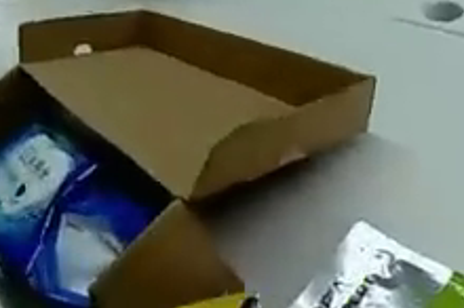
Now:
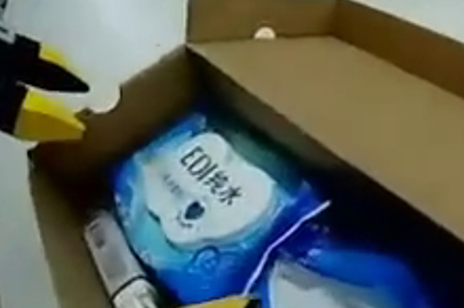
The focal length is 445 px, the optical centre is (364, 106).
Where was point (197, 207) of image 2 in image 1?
[22, 188]
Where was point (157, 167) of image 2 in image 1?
[5, 166]
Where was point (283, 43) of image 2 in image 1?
[95, 55]
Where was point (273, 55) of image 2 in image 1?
[80, 66]
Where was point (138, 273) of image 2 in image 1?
out of view
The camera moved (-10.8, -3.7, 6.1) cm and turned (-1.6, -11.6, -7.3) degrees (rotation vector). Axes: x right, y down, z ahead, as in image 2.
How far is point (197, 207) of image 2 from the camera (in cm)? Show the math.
Match in image 1: (22, 188)
Lens distortion: too large to triangulate
Depth ≈ 25.2 cm
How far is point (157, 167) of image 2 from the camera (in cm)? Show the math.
Match in image 1: (5, 166)
Lens distortion: too large to triangulate
Depth ≈ 29.8 cm
